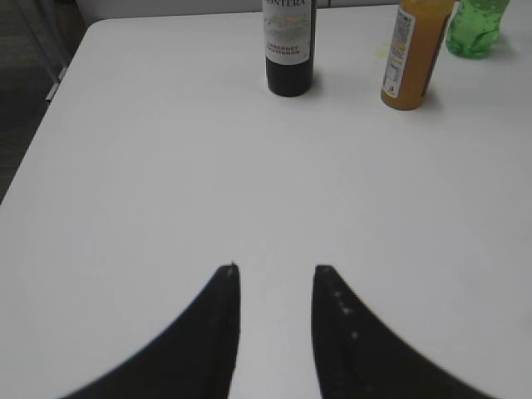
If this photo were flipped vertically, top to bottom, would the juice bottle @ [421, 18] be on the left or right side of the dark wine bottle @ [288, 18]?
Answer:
Right
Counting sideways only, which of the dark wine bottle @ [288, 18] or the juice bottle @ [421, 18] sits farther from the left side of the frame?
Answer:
The juice bottle
